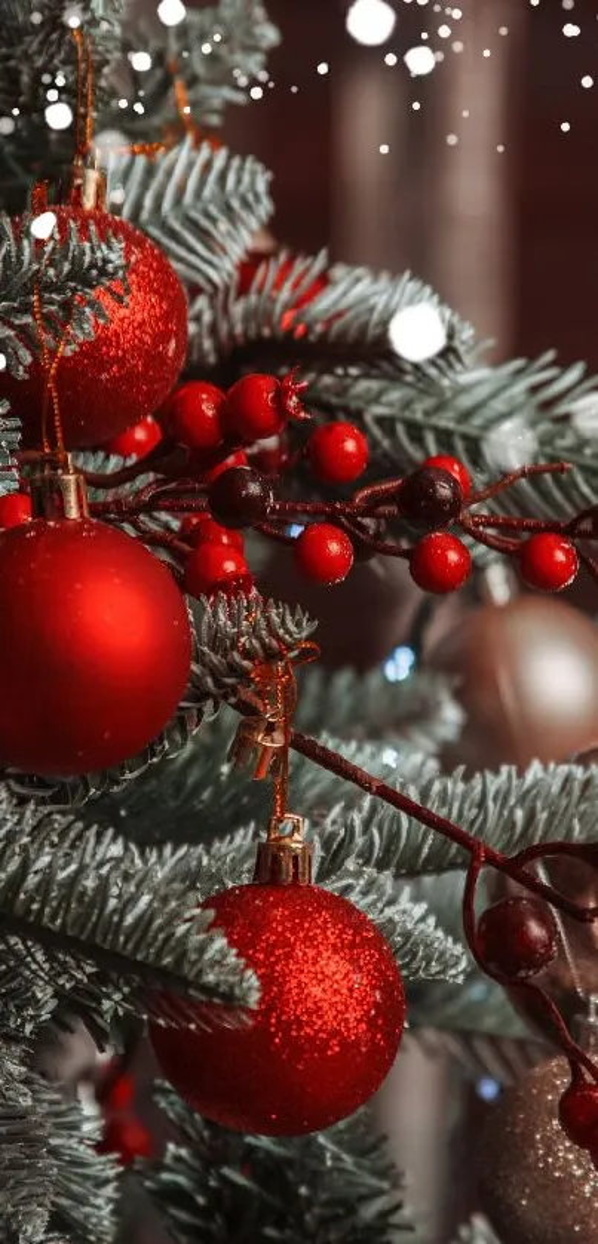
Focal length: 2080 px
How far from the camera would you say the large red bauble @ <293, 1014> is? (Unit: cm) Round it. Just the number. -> 47
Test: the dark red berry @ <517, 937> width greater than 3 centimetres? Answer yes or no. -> No
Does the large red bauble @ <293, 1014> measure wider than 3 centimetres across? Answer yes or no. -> Yes
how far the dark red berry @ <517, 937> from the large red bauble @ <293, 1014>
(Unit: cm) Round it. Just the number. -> 5
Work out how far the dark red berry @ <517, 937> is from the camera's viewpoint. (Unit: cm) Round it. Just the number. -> 47
